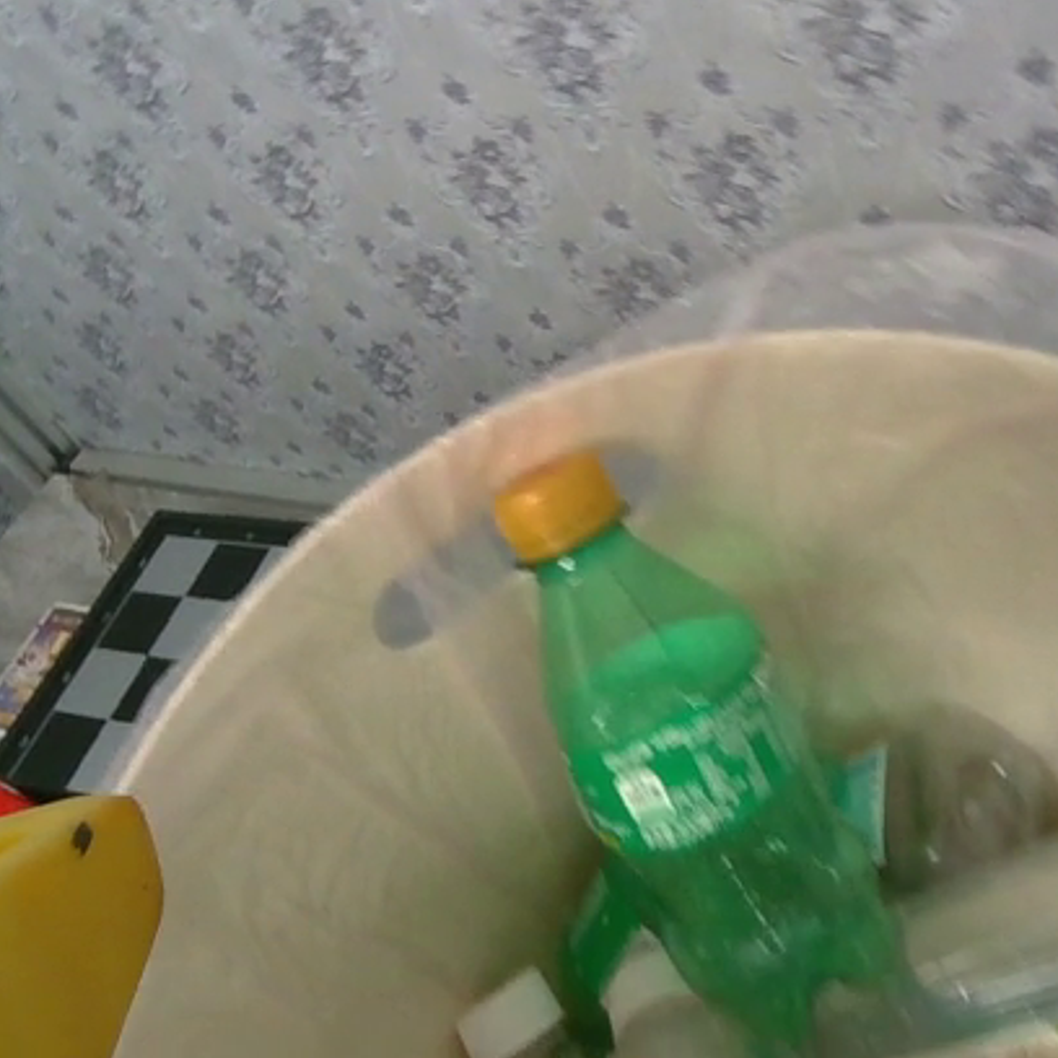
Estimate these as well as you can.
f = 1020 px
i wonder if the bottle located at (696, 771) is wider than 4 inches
No.
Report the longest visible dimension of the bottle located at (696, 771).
6.2 inches.
